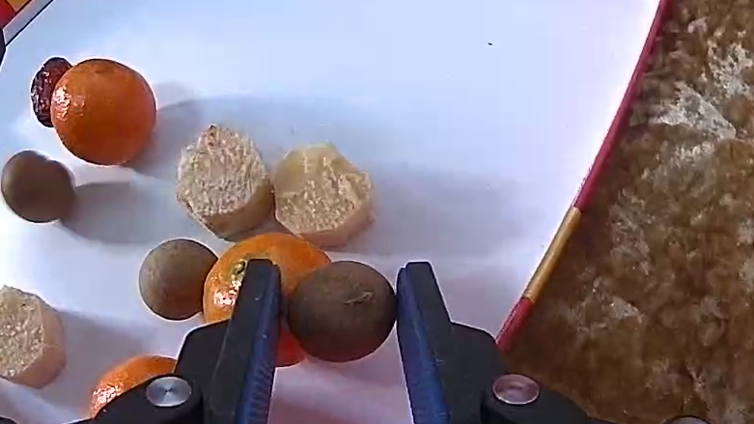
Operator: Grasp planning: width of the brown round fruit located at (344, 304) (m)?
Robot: 0.021m
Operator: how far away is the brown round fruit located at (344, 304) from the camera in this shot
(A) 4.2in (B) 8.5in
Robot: (A)
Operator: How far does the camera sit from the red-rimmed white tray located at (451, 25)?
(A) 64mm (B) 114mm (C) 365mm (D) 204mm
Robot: (D)
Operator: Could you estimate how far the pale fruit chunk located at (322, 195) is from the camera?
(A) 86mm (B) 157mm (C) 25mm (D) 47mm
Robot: (B)
